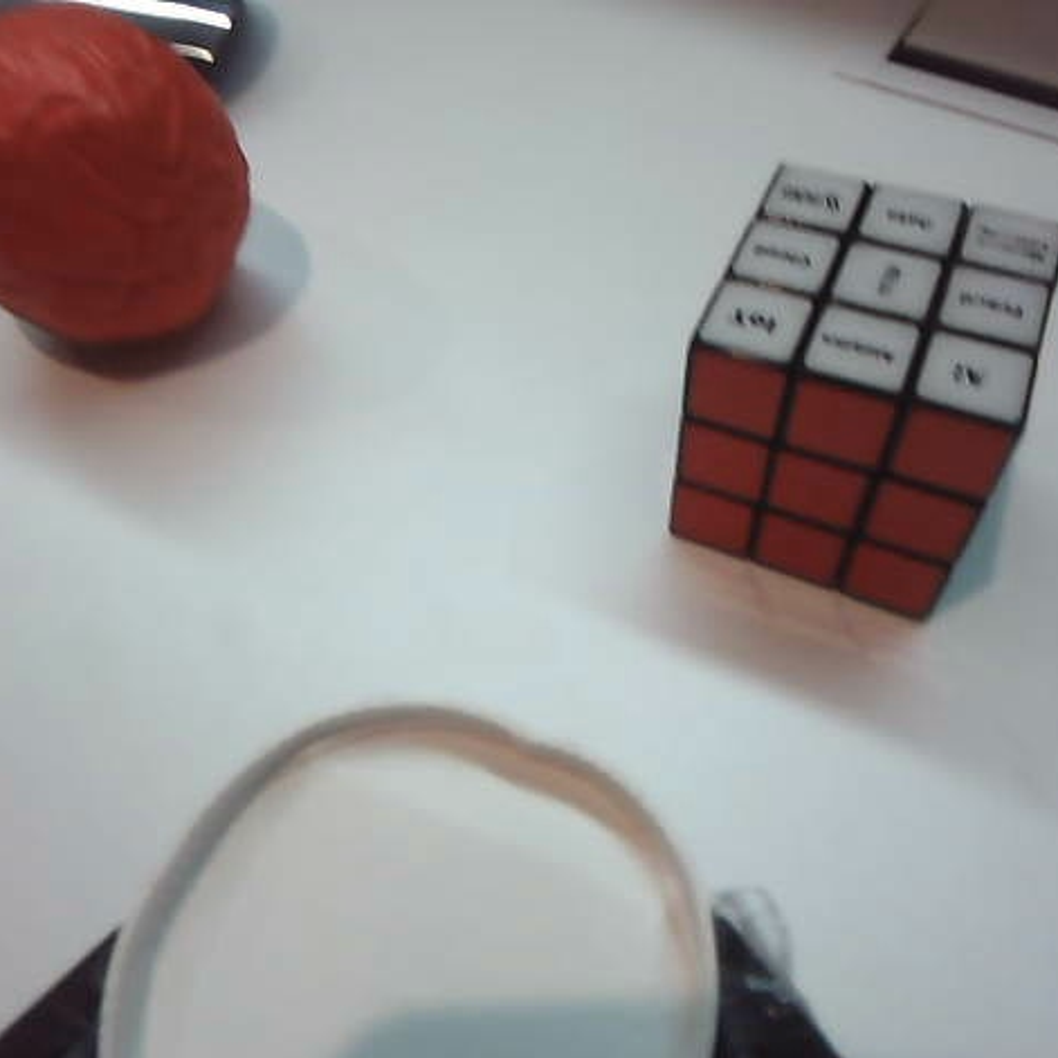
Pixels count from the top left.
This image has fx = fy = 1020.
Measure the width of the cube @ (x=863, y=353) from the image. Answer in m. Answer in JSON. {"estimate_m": 0.056}
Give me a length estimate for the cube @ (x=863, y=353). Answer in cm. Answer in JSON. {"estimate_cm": 8.0}
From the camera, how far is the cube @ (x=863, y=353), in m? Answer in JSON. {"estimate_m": 0.178}
